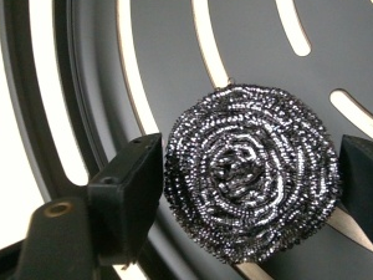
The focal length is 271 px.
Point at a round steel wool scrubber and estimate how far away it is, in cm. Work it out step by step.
Location: (250, 171)
Opposite edges: (211, 92), (285, 248)
Size in pixels = √((285 - 211)² + (248 - 92)²) = 173 px
True size ≈ 4.9 cm
Distance from the camera = focal length × true size / size in pixels = 271 × 4.9 / 173 = 7.7 cm
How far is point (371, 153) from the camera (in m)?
0.08
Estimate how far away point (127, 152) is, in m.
0.08
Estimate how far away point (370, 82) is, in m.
0.12
